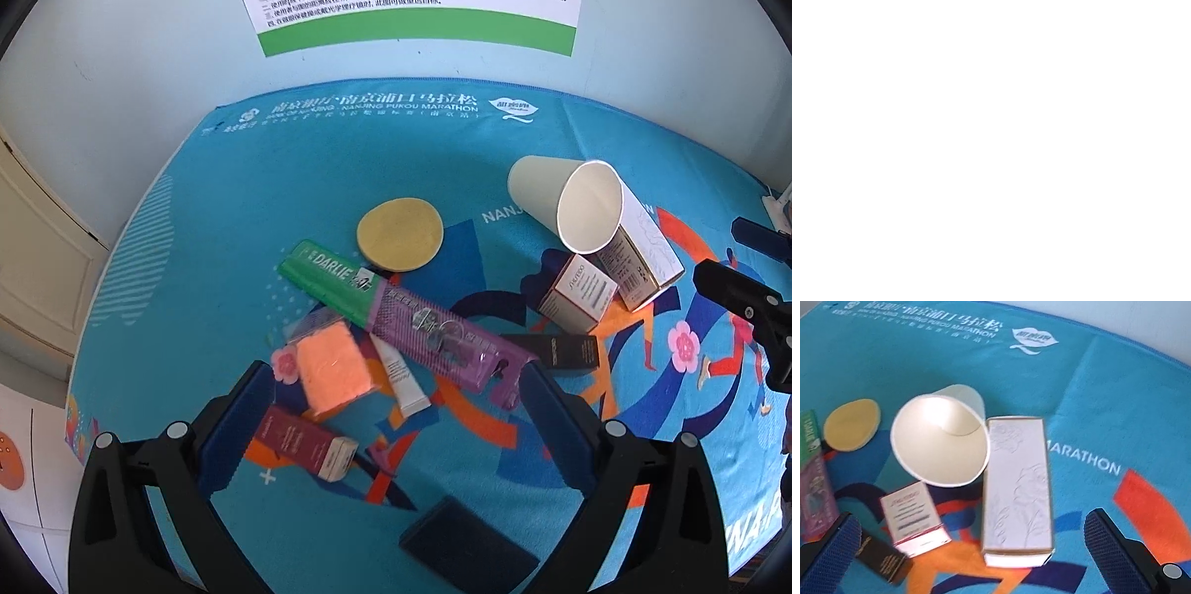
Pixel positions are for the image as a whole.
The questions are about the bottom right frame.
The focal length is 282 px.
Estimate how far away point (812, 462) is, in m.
0.270
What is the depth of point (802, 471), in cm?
26.5
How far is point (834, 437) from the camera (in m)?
0.295
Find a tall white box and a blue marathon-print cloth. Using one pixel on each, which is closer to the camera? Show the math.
Tall white box: at (1016, 491), depth ~ 19.0 cm
Blue marathon-print cloth: at (1173, 395), depth ~ 28.2 cm
Compare the depths: 19.0 < 28.2
Closer to the camera: tall white box
